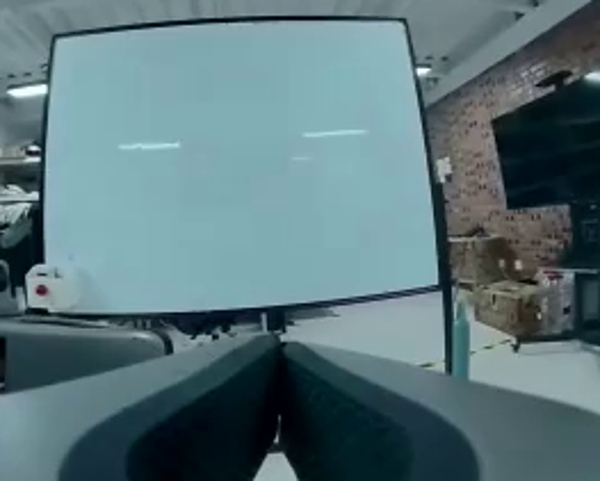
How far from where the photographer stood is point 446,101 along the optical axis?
3.758 m

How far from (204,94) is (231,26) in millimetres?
236

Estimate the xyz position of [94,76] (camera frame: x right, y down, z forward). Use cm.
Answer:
(-60.6, -46.6, 83.0)

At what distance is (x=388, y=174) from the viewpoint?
0.977 meters

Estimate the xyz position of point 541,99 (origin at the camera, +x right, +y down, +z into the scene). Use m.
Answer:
(1.540, -0.821, 1.803)

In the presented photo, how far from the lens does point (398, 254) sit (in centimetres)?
99.5

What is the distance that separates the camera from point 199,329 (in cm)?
220.2

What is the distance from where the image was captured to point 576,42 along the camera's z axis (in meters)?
1.974

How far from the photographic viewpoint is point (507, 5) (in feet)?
7.240

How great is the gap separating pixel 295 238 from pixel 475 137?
3310mm

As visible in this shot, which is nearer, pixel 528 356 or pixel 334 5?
pixel 528 356

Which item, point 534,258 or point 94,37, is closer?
point 94,37

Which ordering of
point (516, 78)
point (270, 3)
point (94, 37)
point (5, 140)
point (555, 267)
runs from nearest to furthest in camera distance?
point (94, 37)
point (555, 267)
point (270, 3)
point (516, 78)
point (5, 140)

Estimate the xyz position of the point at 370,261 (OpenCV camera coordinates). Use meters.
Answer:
(0.201, 0.061, 0.984)

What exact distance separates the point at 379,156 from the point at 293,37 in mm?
444

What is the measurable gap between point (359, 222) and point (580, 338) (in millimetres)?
2126

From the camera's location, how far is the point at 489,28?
2.786 metres

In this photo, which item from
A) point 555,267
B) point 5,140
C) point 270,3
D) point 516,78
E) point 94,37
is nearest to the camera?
point 94,37

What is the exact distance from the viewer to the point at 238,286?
934 millimetres

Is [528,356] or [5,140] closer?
[528,356]

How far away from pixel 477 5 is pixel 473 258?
8.019ft

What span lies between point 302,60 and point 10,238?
2152mm

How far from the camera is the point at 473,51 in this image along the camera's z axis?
3.108 meters
